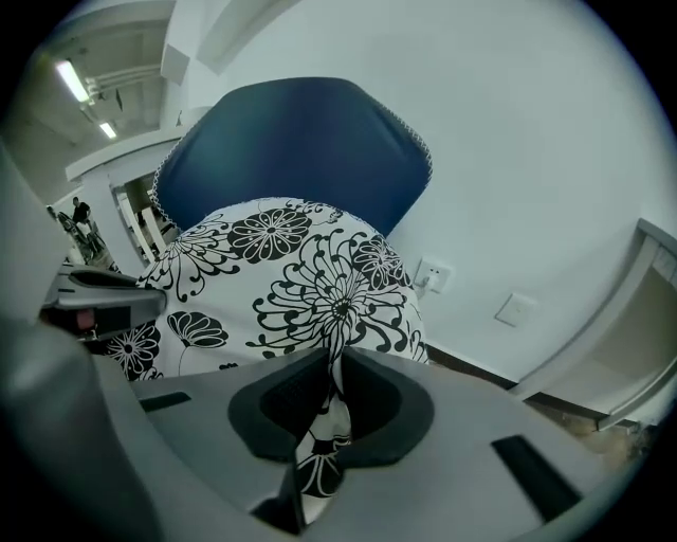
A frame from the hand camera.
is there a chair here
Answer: Yes.
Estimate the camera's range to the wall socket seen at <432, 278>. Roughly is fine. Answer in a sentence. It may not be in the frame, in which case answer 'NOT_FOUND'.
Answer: The wall socket seen at <432, 278> sits about 42 cm away.
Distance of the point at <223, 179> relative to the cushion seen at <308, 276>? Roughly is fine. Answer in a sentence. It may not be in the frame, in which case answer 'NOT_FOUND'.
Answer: That's roughly 24 cm.
